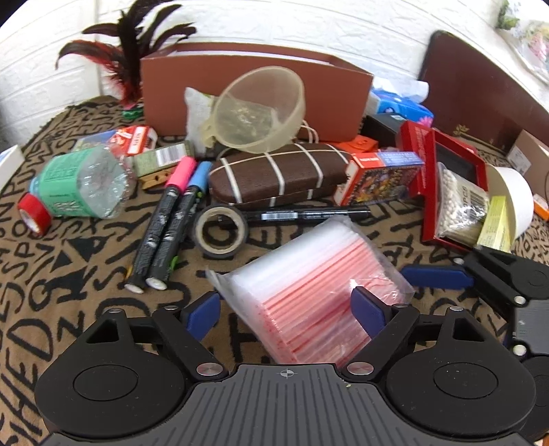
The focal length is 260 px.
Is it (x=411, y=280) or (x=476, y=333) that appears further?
(x=411, y=280)

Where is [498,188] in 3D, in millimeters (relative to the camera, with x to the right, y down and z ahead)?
(259, -55, 228)

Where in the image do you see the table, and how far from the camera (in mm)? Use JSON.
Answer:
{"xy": [68, 274], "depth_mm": 147}

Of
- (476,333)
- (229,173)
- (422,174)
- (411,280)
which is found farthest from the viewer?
(422,174)

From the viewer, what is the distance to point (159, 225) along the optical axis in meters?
0.179

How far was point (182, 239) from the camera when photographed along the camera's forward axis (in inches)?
7.17

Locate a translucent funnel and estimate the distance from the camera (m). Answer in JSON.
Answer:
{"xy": [261, 108], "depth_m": 0.249}

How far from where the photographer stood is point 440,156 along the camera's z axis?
0.828ft

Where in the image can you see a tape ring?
[222,232]

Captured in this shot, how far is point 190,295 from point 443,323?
0.153 m

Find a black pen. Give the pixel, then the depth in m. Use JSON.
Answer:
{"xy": [302, 215], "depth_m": 0.219}

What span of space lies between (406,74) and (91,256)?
23.63 inches

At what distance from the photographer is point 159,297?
158 millimetres

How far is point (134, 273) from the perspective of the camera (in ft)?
0.499

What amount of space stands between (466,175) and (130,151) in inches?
15.58

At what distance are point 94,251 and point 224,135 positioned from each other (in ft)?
0.502

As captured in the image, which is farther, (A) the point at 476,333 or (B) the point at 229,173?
(B) the point at 229,173

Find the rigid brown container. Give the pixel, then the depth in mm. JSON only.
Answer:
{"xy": [336, 79], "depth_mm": 262}

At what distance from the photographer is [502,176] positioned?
216 mm

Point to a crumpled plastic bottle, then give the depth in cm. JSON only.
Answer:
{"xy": [82, 186], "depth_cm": 15.0}

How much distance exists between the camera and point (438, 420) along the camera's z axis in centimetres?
3.6

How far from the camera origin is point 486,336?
6.1 cm

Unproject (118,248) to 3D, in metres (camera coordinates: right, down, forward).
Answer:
(-0.132, 0.012, 0.172)
